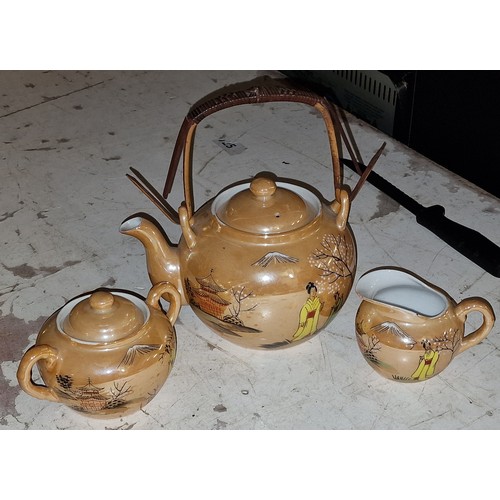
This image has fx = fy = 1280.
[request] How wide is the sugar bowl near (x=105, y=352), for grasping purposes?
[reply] 0.119 m.
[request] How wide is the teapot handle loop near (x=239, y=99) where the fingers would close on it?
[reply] 0.117 m.
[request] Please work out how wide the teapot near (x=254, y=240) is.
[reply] 0.190 m.
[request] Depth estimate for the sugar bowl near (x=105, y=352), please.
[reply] 0.887 m.
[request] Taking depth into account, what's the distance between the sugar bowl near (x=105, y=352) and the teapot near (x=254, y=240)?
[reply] 0.133 m.
